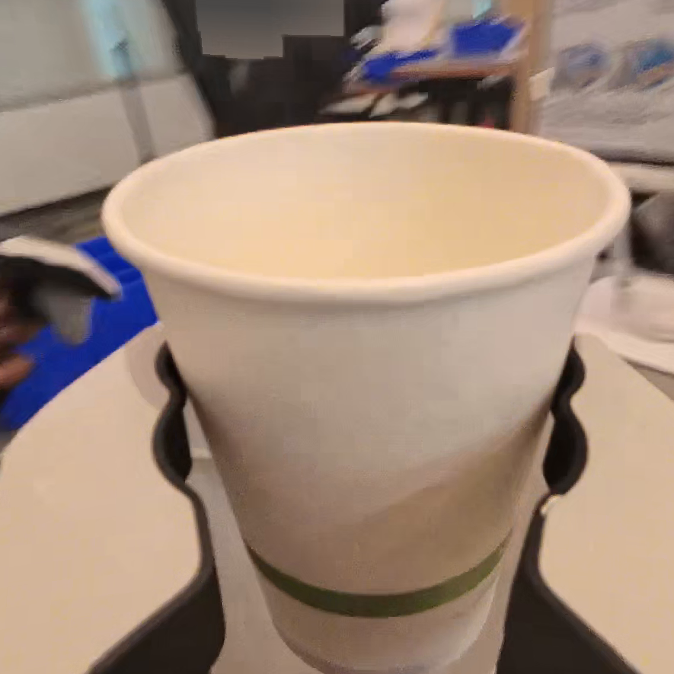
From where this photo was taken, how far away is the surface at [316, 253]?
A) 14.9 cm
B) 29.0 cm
A

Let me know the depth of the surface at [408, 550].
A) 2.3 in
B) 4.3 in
B

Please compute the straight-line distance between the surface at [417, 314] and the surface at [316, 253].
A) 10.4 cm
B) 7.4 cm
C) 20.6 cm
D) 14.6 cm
B

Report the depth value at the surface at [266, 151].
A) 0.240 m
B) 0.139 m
B

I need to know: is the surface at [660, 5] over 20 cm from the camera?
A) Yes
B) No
A

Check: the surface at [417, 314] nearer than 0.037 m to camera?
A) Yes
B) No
B

